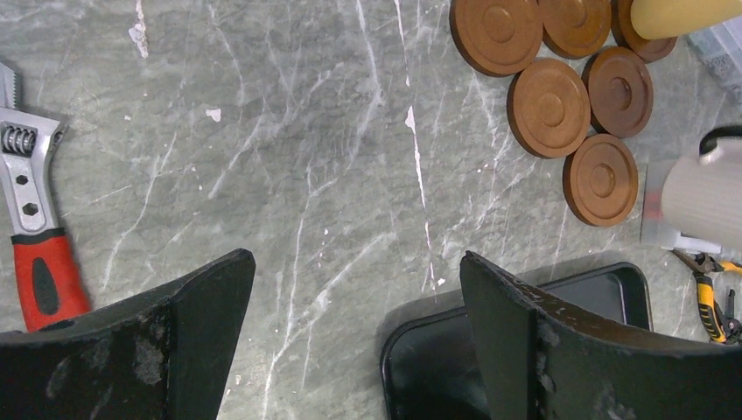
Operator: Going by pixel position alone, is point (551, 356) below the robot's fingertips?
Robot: yes
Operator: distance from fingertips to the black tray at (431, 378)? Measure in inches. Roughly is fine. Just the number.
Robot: 11
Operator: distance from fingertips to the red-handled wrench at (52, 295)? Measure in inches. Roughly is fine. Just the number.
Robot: 10
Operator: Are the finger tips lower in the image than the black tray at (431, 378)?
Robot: no
